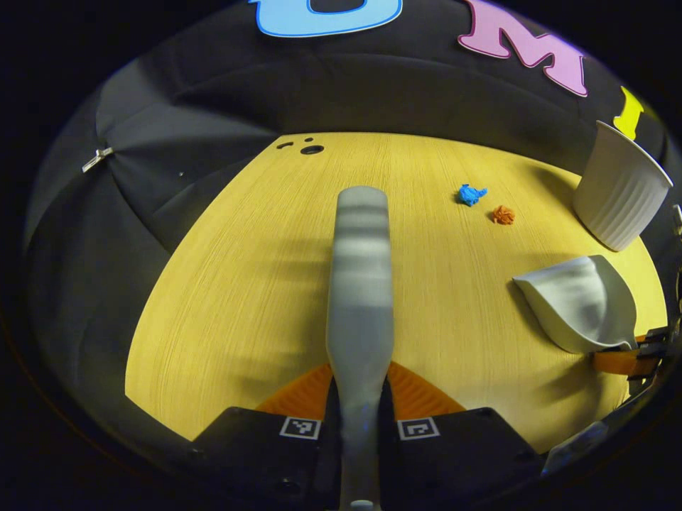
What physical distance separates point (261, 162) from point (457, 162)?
438 mm

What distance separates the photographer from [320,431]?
0.195 feet

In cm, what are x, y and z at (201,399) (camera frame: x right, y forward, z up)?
(-15.3, 15.9, -17.0)

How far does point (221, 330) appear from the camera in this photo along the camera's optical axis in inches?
8.38

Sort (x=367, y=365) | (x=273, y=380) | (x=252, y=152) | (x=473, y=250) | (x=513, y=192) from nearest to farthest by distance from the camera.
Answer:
(x=367, y=365) → (x=273, y=380) → (x=473, y=250) → (x=513, y=192) → (x=252, y=152)

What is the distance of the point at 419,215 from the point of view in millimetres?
306

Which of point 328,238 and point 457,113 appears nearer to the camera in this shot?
point 328,238

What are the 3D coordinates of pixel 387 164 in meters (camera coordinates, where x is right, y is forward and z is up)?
(0.088, 0.404, 0.203)

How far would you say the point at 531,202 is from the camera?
0.31 metres

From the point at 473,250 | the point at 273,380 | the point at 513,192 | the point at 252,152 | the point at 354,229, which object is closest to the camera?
the point at 354,229

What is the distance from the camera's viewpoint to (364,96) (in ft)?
1.31

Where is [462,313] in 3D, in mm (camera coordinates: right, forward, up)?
(125, 205, -68)

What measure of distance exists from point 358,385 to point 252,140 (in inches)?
26.82

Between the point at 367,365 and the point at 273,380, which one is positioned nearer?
the point at 367,365

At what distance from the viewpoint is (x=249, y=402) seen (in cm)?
16.0

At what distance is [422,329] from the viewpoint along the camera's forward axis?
20.1 centimetres

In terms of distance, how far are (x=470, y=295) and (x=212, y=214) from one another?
1.367 ft

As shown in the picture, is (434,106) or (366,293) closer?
(366,293)

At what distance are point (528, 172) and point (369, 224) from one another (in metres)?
0.55

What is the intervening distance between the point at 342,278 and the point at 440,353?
14.1 centimetres

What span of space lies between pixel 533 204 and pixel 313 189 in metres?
0.42

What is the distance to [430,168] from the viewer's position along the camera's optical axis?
0.39 m

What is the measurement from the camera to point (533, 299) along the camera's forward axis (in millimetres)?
183
